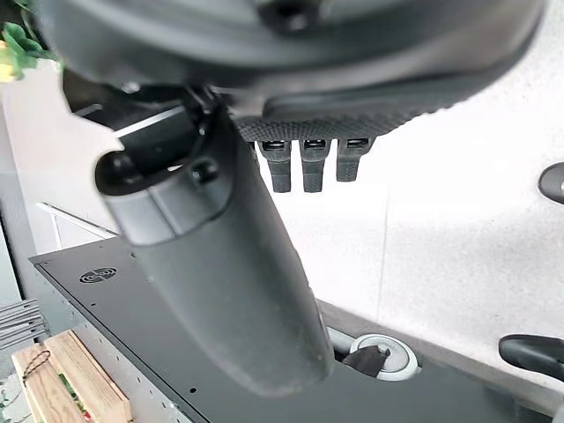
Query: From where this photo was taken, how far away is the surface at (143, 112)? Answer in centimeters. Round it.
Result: approximately 5 centimeters
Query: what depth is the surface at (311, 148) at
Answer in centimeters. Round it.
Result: approximately 14 centimeters
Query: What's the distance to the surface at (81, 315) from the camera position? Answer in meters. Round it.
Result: approximately 0.71 meters
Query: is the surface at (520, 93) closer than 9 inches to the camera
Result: no
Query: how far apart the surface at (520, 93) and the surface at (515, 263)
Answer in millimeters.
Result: approximately 280 millimeters
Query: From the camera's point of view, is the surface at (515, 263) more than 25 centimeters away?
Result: yes
